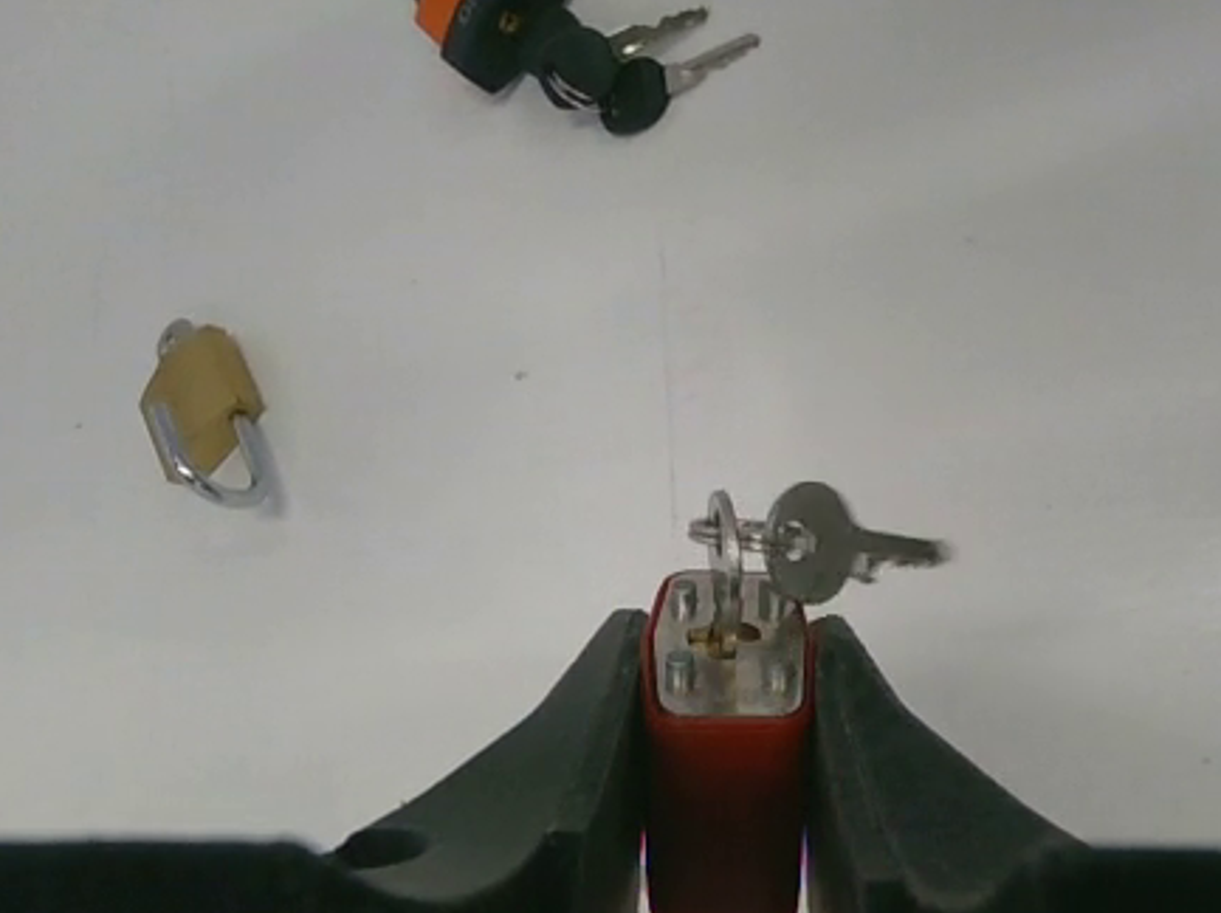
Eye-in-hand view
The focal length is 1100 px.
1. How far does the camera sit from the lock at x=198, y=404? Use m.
0.400m
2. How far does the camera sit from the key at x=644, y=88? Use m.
0.325m
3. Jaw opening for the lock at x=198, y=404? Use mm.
44mm
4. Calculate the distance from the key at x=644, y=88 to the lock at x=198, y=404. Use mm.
206mm
